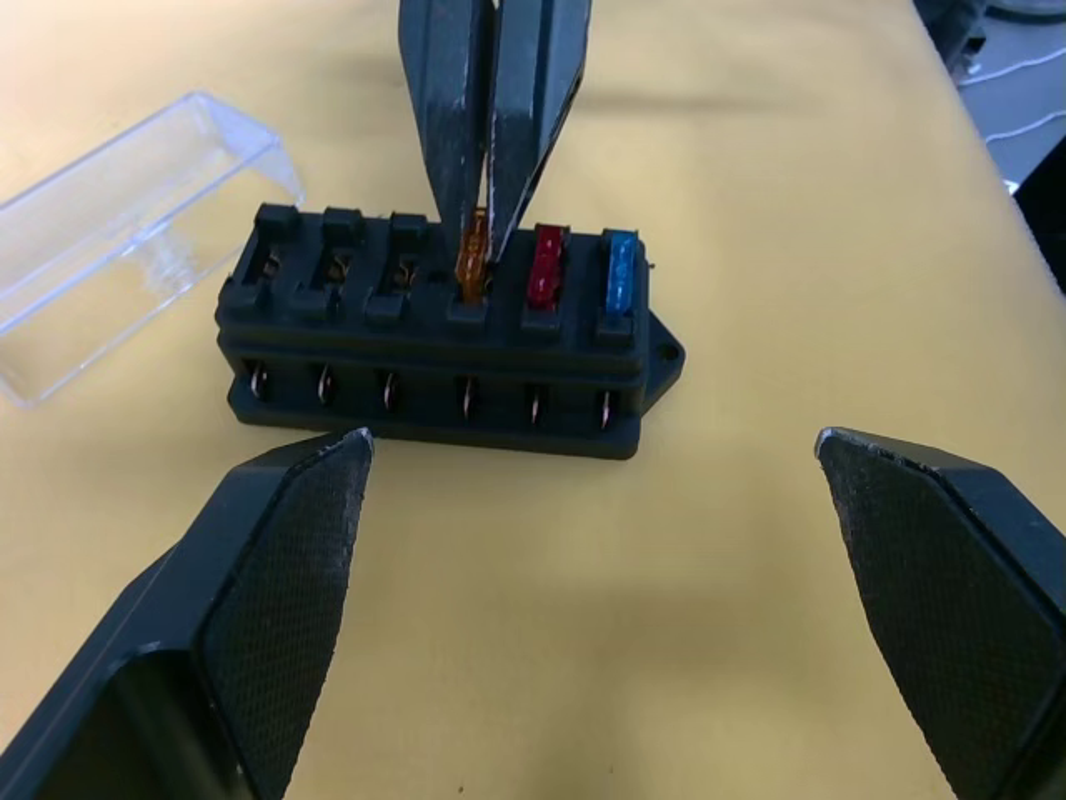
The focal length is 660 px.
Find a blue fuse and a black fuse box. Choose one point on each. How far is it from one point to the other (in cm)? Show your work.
Blue fuse: pixel (623, 242), depth ≈ 13.7 cm
Black fuse box: pixel (350, 332), depth ≈ 13.3 cm
Gap across the image ≈ 5.9 cm
Depth gap = 13.7 - 13.3 = 0.4 cm
Distance = sqrt(gap across the image^2 + depth gap^2) = sqrt(5.9^2 + 0.4^2) = 5.9 cm
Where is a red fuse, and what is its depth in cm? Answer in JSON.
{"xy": [545, 275], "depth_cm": 13.1}
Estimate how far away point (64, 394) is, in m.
0.15
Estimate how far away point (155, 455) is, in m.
0.15
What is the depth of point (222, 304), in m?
0.14
